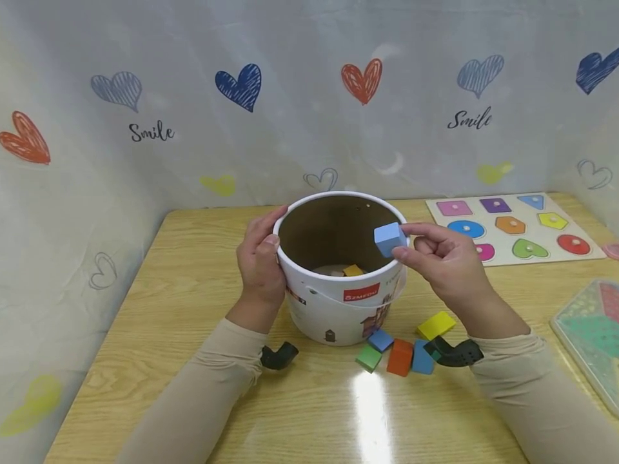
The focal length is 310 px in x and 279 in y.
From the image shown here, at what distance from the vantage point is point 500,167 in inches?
25.80

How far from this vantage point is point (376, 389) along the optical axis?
445mm

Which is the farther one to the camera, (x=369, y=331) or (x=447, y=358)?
(x=369, y=331)

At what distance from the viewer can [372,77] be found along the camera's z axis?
1.703ft

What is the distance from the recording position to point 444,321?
49.8cm

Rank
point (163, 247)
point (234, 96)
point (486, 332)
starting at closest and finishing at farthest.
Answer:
point (486, 332) < point (234, 96) < point (163, 247)

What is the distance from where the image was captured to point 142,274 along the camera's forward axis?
63.2 cm

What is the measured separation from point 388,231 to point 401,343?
0.230m

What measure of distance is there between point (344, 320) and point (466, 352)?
0.153 m

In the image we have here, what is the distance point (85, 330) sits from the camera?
0.503 metres

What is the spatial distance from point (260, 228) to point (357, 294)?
0.160m

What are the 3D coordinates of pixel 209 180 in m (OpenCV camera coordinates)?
(-0.224, -0.129, 0.693)

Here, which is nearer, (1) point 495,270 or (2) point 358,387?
(2) point 358,387

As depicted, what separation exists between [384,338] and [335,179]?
15.47 inches

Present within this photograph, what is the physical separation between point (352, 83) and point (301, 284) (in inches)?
15.31

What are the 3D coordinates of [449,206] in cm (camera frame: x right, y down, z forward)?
(32.5, -6.5, 69.6)

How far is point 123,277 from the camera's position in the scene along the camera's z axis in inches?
24.72

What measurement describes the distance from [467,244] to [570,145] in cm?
49.6

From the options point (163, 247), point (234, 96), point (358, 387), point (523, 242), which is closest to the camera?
point (358, 387)

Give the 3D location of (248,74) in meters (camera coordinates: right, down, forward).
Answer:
(-0.099, -0.286, 0.505)

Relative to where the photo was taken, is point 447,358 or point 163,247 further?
point 163,247

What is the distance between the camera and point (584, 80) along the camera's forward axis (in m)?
0.506

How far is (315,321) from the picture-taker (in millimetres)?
440
